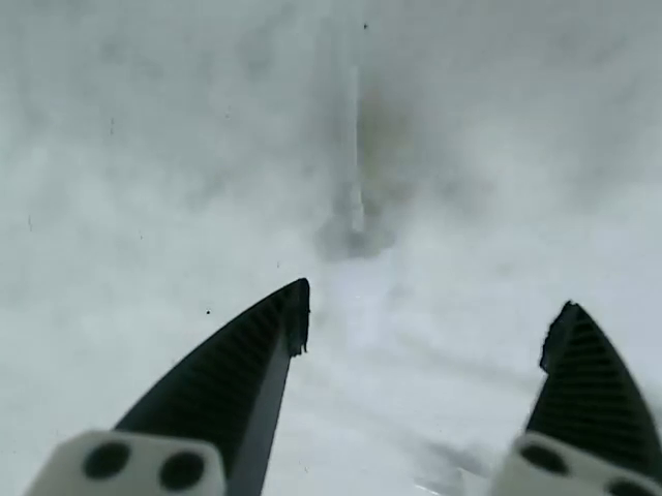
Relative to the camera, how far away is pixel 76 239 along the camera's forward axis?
0.557 ft

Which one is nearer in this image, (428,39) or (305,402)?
(428,39)

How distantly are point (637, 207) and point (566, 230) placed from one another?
0.022 meters

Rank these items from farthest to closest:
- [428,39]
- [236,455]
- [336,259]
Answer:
[336,259] > [428,39] > [236,455]

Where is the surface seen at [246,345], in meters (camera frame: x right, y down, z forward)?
(-0.021, 0.022, 0.107)

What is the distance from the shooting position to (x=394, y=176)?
5.73 inches

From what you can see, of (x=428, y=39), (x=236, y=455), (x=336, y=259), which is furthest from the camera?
(x=336, y=259)

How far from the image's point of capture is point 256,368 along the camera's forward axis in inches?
3.92

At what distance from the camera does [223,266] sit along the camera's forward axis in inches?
6.58

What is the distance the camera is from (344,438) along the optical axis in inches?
7.80

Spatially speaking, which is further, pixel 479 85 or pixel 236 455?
pixel 479 85

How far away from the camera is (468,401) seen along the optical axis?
18.3 cm

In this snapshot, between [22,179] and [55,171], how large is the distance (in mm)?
14

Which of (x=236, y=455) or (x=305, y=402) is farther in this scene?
(x=305, y=402)

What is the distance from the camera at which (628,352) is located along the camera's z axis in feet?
0.554

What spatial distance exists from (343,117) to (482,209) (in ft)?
0.173

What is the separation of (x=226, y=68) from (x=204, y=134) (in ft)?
0.071

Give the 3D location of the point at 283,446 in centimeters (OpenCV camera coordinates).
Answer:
(-2.4, 8.7, 20.5)

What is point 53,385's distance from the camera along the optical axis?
0.205 meters

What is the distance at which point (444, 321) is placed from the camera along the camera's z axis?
0.168m

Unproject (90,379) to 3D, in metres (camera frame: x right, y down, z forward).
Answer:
(-0.106, 0.056, 0.200)

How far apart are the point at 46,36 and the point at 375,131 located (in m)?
0.104

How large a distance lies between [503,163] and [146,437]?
4.70 inches
